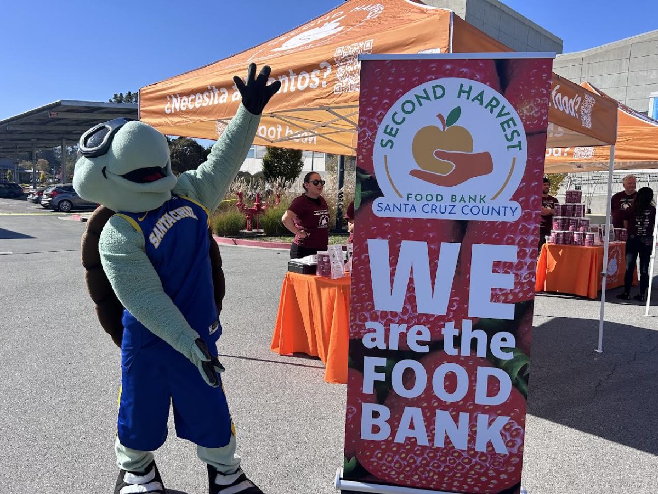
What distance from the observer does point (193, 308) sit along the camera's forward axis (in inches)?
79.0

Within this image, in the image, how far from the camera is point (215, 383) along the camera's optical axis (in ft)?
5.98

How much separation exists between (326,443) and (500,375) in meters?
1.24

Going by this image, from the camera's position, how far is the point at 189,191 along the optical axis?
220cm

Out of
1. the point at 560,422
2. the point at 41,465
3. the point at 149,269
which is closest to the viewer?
the point at 149,269

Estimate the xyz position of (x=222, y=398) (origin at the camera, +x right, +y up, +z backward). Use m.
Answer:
(-0.47, -0.67, -2.06)

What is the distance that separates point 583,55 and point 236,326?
29566 mm

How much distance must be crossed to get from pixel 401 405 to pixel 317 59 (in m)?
2.44

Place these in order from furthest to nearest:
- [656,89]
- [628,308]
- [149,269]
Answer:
[656,89]
[628,308]
[149,269]

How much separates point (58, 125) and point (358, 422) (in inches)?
1204

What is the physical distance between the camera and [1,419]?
2975mm

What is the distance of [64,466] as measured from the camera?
8.18 feet

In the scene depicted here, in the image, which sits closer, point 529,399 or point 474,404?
point 474,404

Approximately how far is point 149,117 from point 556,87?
12.2ft

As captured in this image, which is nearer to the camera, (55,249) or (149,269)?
(149,269)

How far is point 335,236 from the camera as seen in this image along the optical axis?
44.0 feet

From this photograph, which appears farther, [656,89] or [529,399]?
[656,89]

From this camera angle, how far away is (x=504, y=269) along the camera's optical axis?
201 centimetres

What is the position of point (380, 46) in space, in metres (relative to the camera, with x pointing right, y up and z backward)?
(0.34, 1.32, -3.07)

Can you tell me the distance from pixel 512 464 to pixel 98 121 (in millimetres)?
27178

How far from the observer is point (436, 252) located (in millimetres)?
2047

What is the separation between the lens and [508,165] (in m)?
1.96

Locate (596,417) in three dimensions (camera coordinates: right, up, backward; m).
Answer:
(1.83, -1.17, -3.19)
